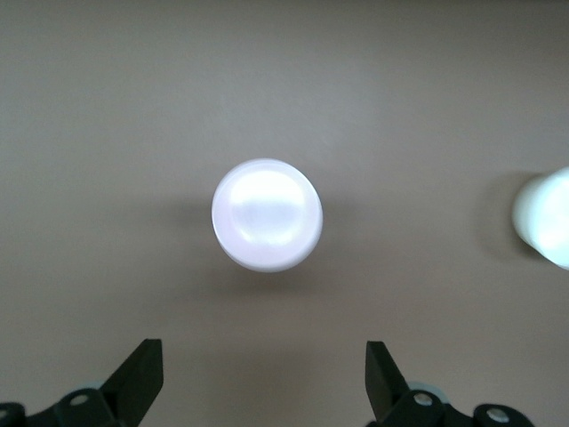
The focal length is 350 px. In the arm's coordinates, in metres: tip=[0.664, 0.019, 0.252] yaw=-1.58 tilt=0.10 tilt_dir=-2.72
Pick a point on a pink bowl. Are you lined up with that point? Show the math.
Pink bowl: pixel (268, 215)
Spot straight below the gripper: (269, 230)
Error right in the picture ≈ -0.002 m
Error up in the picture ≈ 0.019 m
Picture right, in the arm's axes = (cos(yaw), sin(yaw)) = (cos(-1.58), sin(-1.58)) = (-0.009, -1.000)
Picture up, in the arm's axes = (-sin(yaw), cos(yaw)) = (1.000, -0.009)
Move = error right × picture right + error up × picture up = -0.002 × (-0.009, -1.000) + 0.019 × (1.000, -0.009) = (0.019, 0.002) m
Target = tip + move = (0.664, 0.019) + (0.019, 0.002) = (0.683, 0.021) m
Length of the move = √(0.019² + 0.002²) = 0.019 m
Lined up (within 0.02 m)? 0.019 < 0.02, so yes
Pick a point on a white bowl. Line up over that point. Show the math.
White bowl: pixel (546, 219)
Spot straight below the gripper: (269, 230)
Error right in the picture ≈ 0.324 m
Error up in the picture ≈ 0.011 m
Picture right, in the arm's axes = (cos(yaw), sin(yaw)) = (cos(-1.58), sin(-1.58)) = (-0.009, -1.000)
Picture up, in the arm's axes = (-sin(yaw), cos(yaw)) = (1.000, -0.009)
Move = error right × picture right + error up × picture up = 0.324 × (-0.009, -1.000) + 0.011 × (1.000, -0.009) = (0.008, -0.324) m
Target = tip + move = (0.664, 0.019) + (0.008, -0.324) = (0.672, -0.305) m
Length of the move = √(0.008² + (-0.324)²) = 0.324 m
Lined up before moving (within 0.02 m)? 0.324 ≥ 0.02, so no
